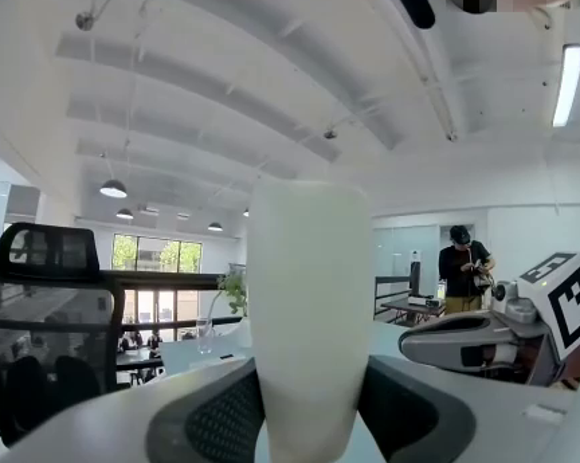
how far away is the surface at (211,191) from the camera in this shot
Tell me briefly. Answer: The camera is separated from the surface at (211,191) by 620cm.
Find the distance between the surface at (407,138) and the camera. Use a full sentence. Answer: The z-distance from the camera to the surface at (407,138) is 345cm.
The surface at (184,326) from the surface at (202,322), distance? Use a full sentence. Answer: The distance of the surface at (184,326) from the surface at (202,322) is about 26cm.
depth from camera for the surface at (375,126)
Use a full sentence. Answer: Looking through the camera, the surface at (375,126) is about 324cm away.
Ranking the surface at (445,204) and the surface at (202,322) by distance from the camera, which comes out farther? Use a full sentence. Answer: Checking the surface at (445,204) against the surface at (202,322), the farther from the camera turns out to be the surface at (445,204).
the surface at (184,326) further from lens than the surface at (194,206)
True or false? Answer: false
